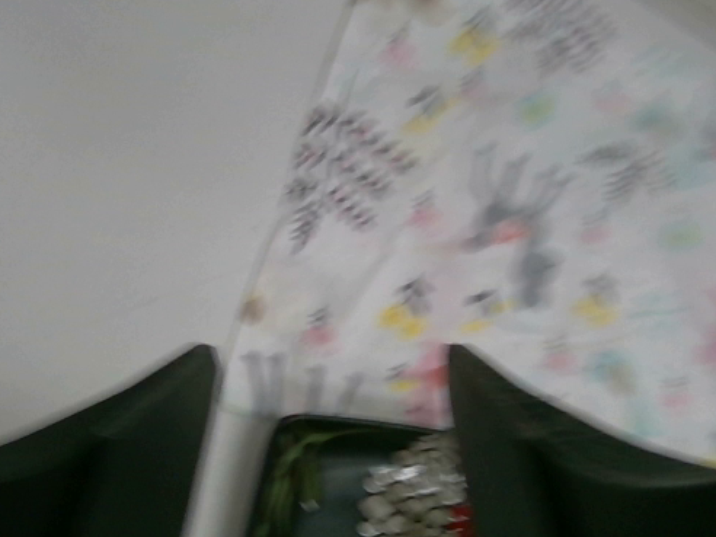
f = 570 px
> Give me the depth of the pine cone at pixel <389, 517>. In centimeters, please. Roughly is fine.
It's about 33 centimeters away.
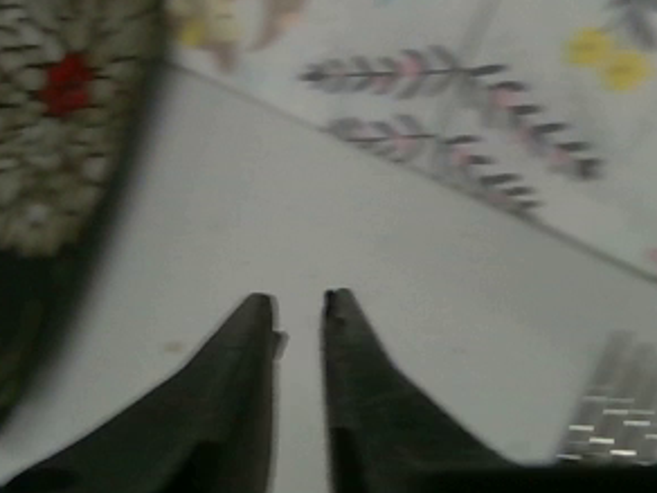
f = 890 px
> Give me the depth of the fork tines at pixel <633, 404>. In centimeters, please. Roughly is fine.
It's about 26 centimeters away.
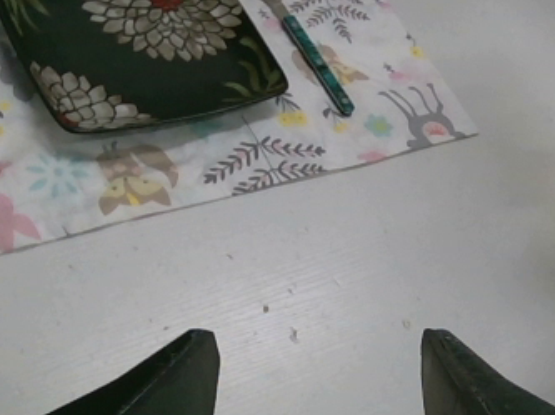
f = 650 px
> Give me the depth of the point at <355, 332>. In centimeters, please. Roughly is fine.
It's about 46 centimeters away.
